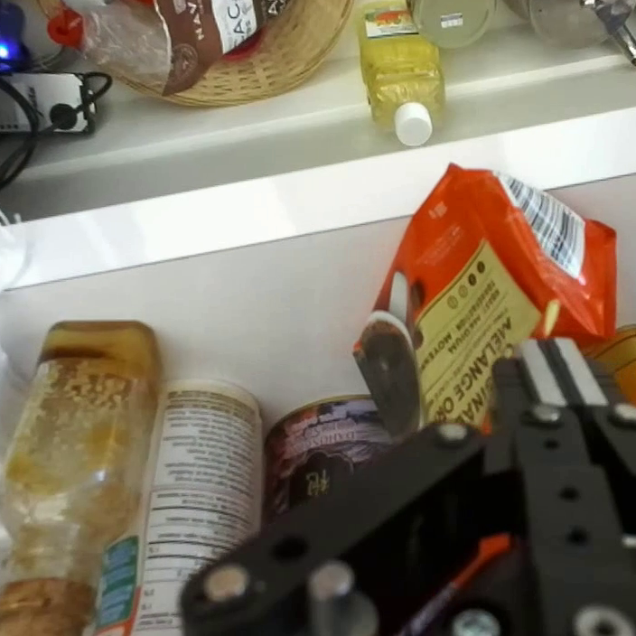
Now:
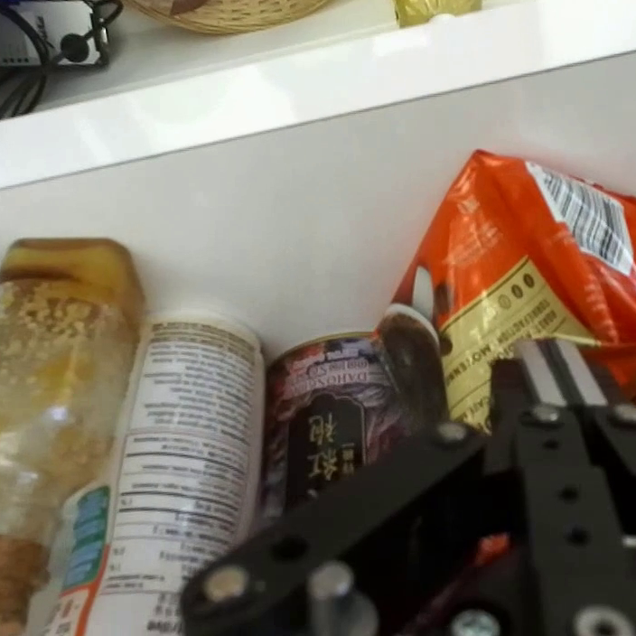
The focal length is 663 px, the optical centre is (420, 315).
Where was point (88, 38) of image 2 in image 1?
[78, 111]
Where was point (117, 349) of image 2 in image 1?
[143, 415]
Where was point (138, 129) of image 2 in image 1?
[172, 234]
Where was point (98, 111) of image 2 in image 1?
[134, 216]
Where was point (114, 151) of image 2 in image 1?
[151, 253]
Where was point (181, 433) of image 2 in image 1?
[197, 489]
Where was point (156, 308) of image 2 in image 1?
[171, 378]
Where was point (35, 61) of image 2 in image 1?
[25, 128]
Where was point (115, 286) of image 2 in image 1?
[142, 362]
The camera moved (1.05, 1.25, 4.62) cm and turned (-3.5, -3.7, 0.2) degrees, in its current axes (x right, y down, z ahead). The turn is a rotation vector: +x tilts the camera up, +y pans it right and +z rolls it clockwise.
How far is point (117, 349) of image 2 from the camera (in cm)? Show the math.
Match in image 1: (143, 415)
Lens distortion: small
Without the rotation = (143, 415) rotated by (3.5, 3.7, -0.2) degrees = (194, 373)
Shift in x = 194 − 117 = 77 px
Pixels from centre = 194 − 420 = -226 px
Depth = (focal length × move right − pixels from centre × move ahead) ÷ shift = (663 × 1.05 − (-226) × 4.62) ÷ 77 = (696.15 − (-1044.12)) ÷ 77 = 1740.27 ÷ 77 = 22.6 cm
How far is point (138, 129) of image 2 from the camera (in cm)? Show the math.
Match in image 1: (172, 234)
Lens distortion: small
Without the rotation = (172, 234) rotated by (3.5, 3.7, -0.2) degrees = (217, 196)
Shift in x = 217 − 138 = 79 px
Pixels from centre = 217 − 420 = -203 px
Depth = (focal length × move right − pixels from centre × move ahead) ÷ shift = (663 × 1.05 − (-203) × 4.62) ÷ 79 = (696.15 − (-937.86)) ÷ 79 = 1634.01 ÷ 79 = 20.7 cm
